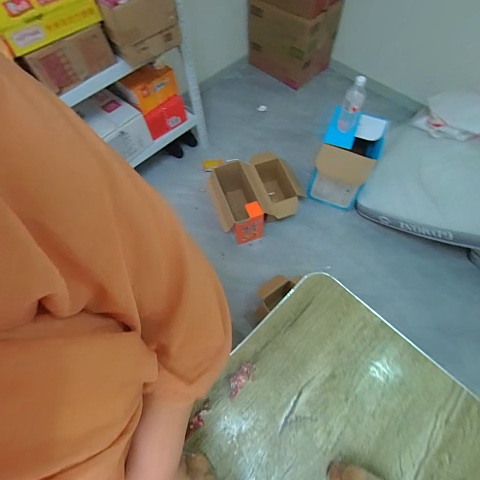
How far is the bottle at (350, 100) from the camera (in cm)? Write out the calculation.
Endpoints: (363, 76), (341, 132)
True size ≈ 24.0 cm
Size in pixels = √((363 − 341)² + (132 − 76)²) = 60 px
Focal length ≈ 280 px
Distance = focal length × true size ÷ size in pixels = 280 × 24.0 ÷ 60 = 112.0 cm
